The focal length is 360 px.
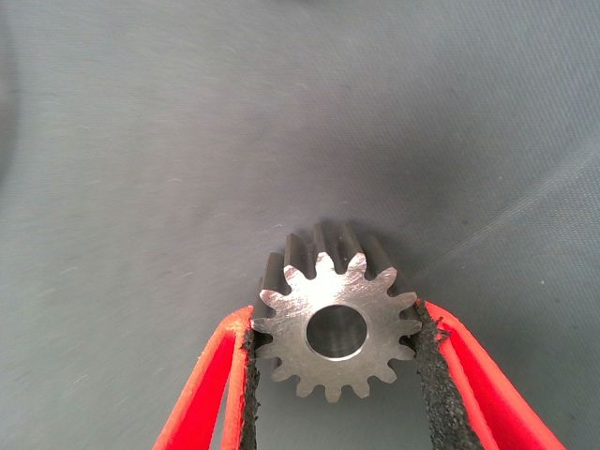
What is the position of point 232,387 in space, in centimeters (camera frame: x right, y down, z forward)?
(-1.3, 3.0, 6.9)

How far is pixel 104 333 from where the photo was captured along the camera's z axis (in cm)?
13.0

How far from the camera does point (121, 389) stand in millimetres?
136

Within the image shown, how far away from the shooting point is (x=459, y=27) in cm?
10.0

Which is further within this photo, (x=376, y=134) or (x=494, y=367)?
(x=376, y=134)

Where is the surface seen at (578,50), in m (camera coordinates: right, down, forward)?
(0.078, -0.051, 0.101)

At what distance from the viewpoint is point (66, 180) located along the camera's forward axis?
11.3 centimetres

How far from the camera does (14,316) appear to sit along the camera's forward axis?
0.127 metres

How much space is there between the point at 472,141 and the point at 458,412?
77mm

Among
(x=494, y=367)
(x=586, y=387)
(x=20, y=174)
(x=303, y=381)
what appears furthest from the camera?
(x=586, y=387)

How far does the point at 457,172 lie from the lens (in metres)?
0.111

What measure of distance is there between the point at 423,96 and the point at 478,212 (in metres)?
0.040

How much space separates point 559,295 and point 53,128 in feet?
0.565

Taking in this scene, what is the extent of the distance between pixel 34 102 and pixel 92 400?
0.108m

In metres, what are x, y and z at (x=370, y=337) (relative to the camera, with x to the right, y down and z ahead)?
(0.016, 0.025, 0.086)

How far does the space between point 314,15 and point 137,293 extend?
0.105 m

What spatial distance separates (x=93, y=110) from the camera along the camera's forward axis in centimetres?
10.7

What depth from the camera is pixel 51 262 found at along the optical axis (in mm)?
121

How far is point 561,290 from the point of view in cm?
12.1

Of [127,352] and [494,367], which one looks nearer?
[494,367]

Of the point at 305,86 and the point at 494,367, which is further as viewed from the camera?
the point at 305,86

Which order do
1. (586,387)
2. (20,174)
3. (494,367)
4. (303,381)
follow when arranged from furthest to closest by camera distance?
(586,387) → (20,174) → (303,381) → (494,367)

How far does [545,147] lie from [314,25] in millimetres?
78
